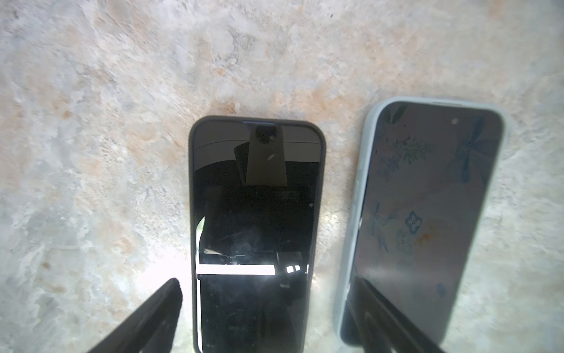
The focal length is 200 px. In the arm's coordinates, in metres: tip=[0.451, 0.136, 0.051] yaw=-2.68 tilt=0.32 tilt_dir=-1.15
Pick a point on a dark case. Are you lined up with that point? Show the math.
Dark case: pixel (256, 214)
Where the gripper would land: (264, 260)
Gap right in the image ≈ -0.005 m
Gap up in the image ≈ 0.027 m
Image right, in the arm's axes = (cos(yaw), sin(yaw)) = (cos(-2.68), sin(-2.68)) = (-0.895, -0.445)
Image up, in the arm's axes = (-sin(yaw), cos(yaw)) = (0.445, -0.895)
Move = gap right × image right + gap up × image up = -0.005 × (-0.895, -0.445) + 0.027 × (0.445, -0.895) = (0.016, -0.022) m
New position = tip + move = (0.451, 0.136) + (0.016, -0.022) = (0.467, 0.114) m
Distance to move = √(0.016² + (-0.022)²) = 0.027 m
Lined up (within 0.02 m)? 0.027 ≥ 0.02, so no
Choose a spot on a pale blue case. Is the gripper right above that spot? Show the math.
Pale blue case: pixel (427, 214)
Where the gripper would land: (264, 260)
Gap right in the image ≈ 0.094 m
Gap up in the image ≈ 0.027 m
Image right, in the arm's axes = (cos(yaw), sin(yaw)) = (cos(-2.68), sin(-2.68)) = (-0.895, -0.445)
Image up, in the arm's axes = (-sin(yaw), cos(yaw)) = (0.445, -0.895)
Move = gap right × image right + gap up × image up = 0.094 × (-0.895, -0.445) + 0.027 × (0.445, -0.895) = (-0.072, -0.066) m
New position = tip + move = (0.451, 0.136) + (-0.072, -0.066) = (0.379, 0.070) m
Distance to move = √((-0.072)² + (-0.066)²) = 0.098 m
Lined up (within 0.02 m)? 0.098 ≥ 0.02, so no
